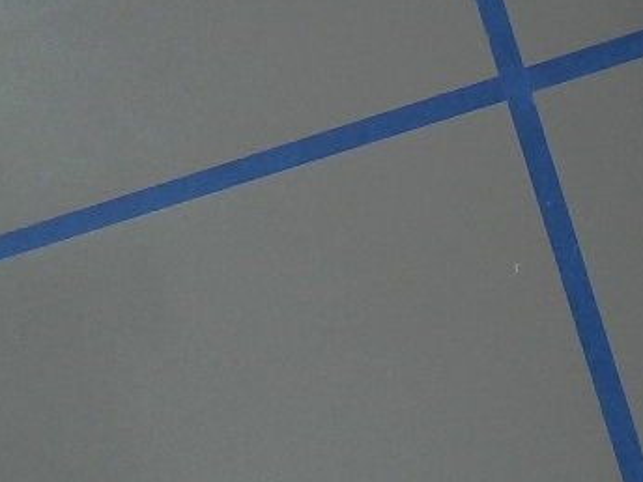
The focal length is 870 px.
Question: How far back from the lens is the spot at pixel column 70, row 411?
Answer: 37.4cm

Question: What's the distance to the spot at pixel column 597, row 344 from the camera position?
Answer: 32.0cm

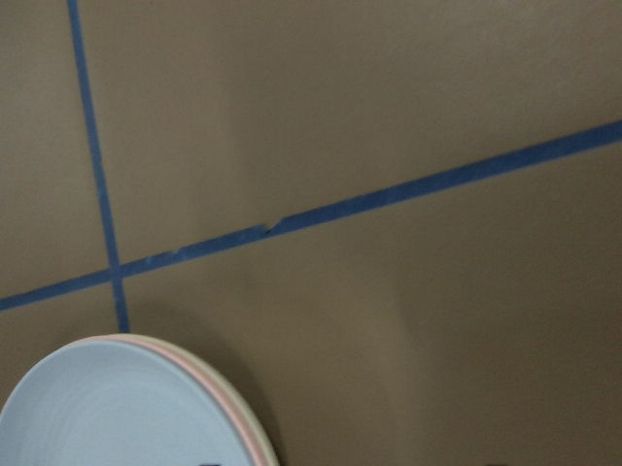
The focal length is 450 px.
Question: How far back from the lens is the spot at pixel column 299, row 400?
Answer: 27.6cm

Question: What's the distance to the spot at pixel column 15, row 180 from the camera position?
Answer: 36.2cm

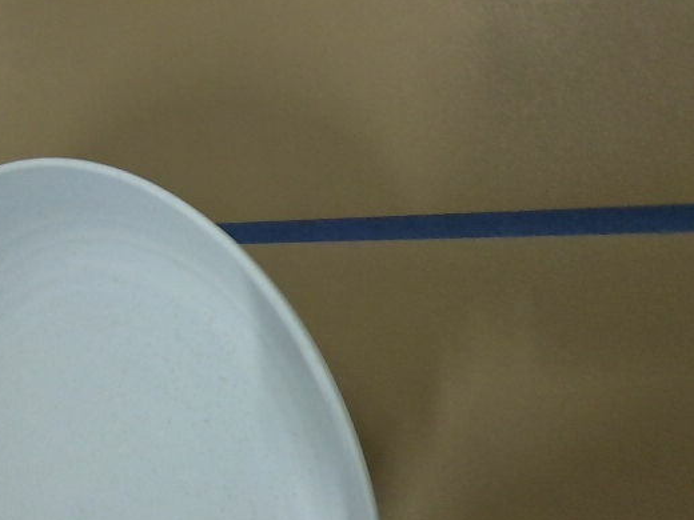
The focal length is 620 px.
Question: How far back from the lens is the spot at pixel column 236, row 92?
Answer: 28.1cm

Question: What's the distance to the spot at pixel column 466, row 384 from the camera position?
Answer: 24.7cm

